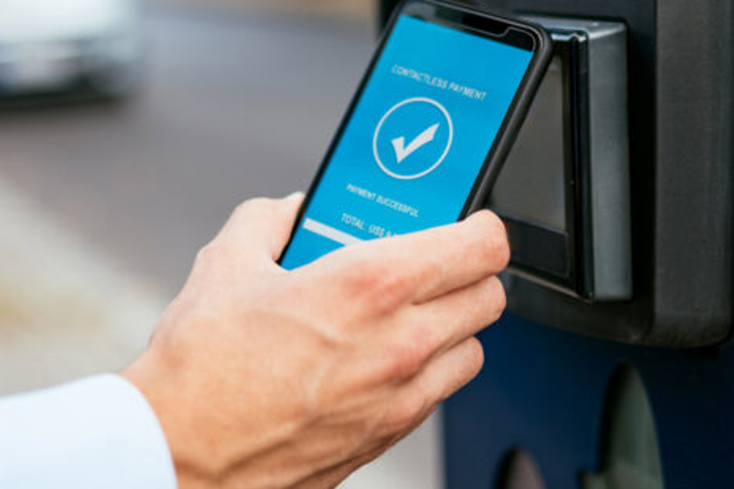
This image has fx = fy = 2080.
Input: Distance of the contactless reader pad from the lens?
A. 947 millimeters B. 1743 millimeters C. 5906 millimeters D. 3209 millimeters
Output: A.
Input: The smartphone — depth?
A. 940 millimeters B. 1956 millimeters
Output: A.
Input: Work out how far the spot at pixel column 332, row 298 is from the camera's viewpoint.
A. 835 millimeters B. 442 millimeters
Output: A.
